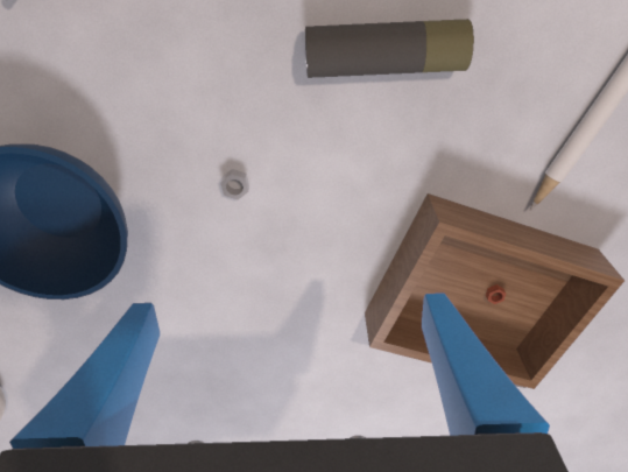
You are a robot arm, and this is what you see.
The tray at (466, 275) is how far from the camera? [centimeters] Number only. 30.9
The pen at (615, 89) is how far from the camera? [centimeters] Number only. 24.7
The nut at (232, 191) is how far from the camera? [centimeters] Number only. 27.7
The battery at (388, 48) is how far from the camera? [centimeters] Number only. 22.4
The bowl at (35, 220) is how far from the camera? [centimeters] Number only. 28.3
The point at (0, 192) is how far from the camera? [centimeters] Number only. 27.0
